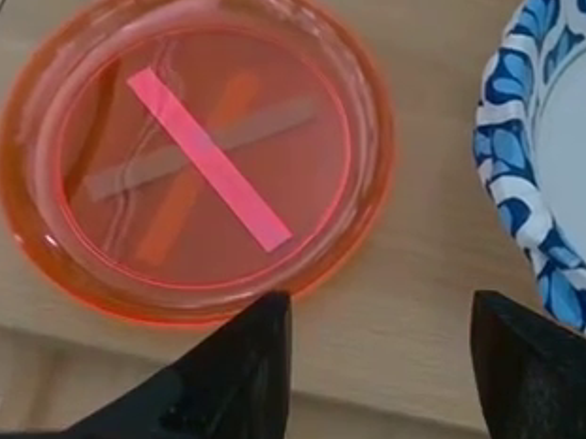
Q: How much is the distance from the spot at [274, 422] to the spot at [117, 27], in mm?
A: As the crow flies, the spot at [274, 422] to the spot at [117, 27] is 224 millimetres.
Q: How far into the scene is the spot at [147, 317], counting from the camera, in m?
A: The spot at [147, 317] appears at a camera distance of 0.220 metres.
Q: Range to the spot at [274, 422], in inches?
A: In this image, the depth of the spot at [274, 422] is roughly 3.5 inches.
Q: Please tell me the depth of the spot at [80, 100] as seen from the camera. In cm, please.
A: In this image, the depth of the spot at [80, 100] is roughly 26.0 centimetres.
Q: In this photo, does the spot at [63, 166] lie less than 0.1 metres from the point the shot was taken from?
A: no
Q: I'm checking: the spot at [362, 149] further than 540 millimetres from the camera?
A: no
